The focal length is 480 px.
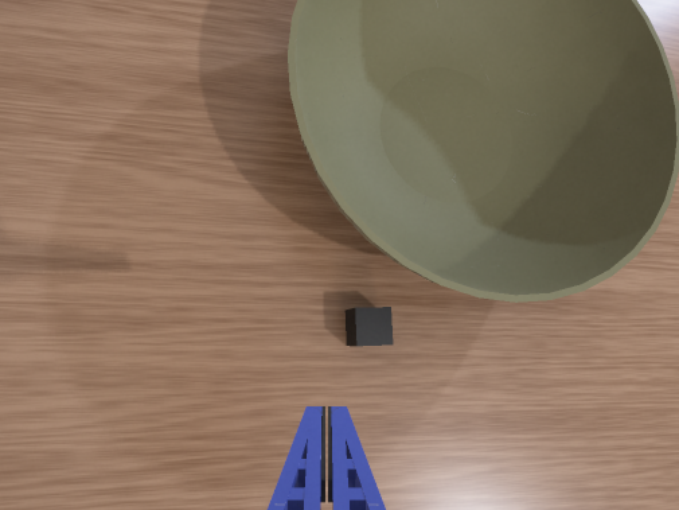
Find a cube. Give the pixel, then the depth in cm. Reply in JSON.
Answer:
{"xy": [369, 326], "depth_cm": 22.0}

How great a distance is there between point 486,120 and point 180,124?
0.17 m

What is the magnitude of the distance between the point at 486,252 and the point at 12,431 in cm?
22.7

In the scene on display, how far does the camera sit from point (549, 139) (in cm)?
27.4

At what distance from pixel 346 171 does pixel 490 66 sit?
11.6 centimetres

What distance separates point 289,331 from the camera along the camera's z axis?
0.748 feet

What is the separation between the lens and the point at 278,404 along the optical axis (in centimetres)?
22.1

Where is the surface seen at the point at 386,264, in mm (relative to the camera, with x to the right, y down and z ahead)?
(24, 5, 247)

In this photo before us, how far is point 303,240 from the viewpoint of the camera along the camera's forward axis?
0.779 feet

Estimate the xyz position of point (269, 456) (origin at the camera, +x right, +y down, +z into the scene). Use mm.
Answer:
(-32, 92, 216)

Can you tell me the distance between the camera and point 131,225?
218 mm

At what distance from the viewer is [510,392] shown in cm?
25.2

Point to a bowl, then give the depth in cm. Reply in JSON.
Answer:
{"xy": [486, 109], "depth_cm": 27.4}

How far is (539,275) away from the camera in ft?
0.74

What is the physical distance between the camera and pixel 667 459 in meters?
0.27
